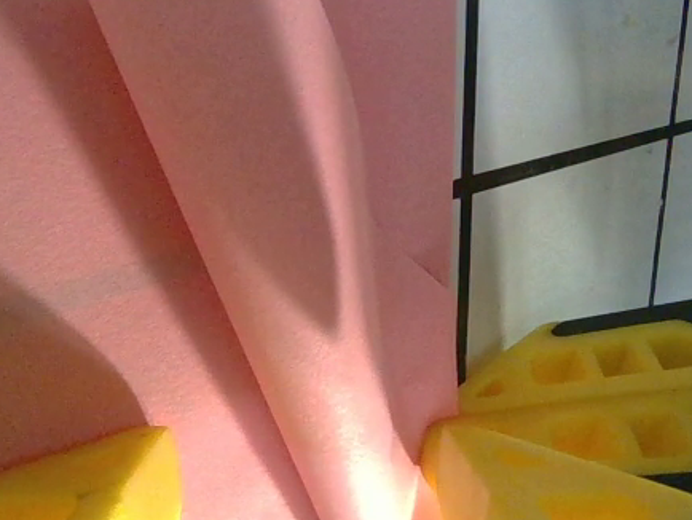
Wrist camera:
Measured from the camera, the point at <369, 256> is 4.2 inches away.
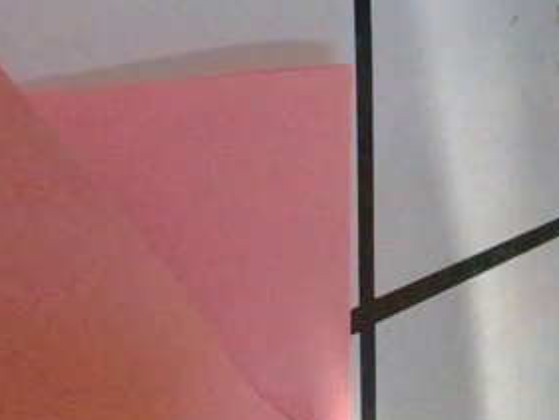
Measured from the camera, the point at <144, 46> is 3.3 inches away.
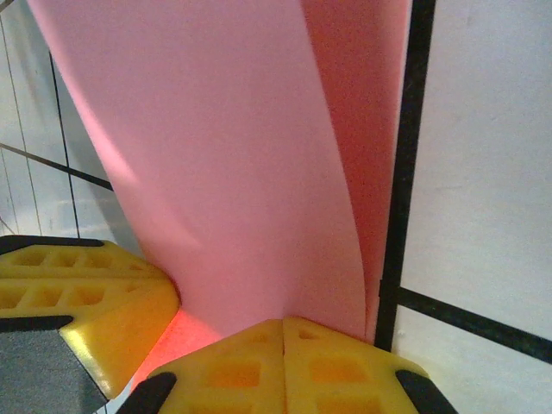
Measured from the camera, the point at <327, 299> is 3.2 inches away.
